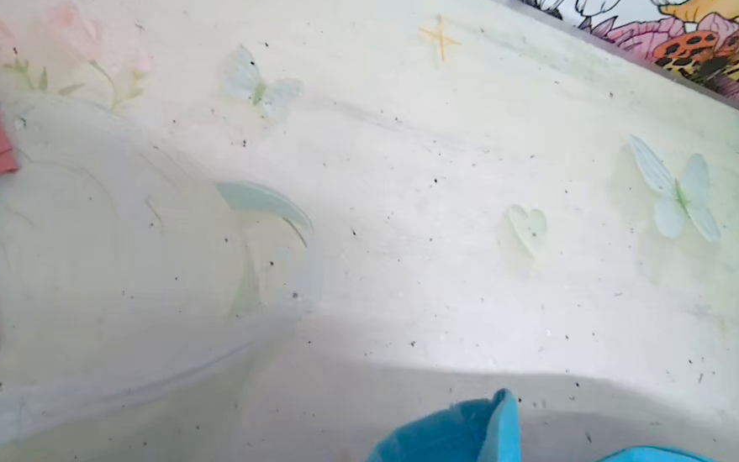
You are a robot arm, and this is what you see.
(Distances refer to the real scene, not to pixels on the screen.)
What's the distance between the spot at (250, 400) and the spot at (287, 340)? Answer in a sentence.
The real-world distance between the spot at (250, 400) and the spot at (287, 340) is approximately 0.033 meters.
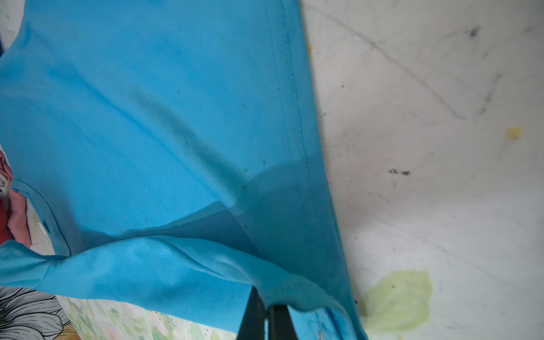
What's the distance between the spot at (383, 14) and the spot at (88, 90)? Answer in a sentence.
The real-world distance between the spot at (383, 14) and the spot at (88, 90) is approximately 0.234 meters.
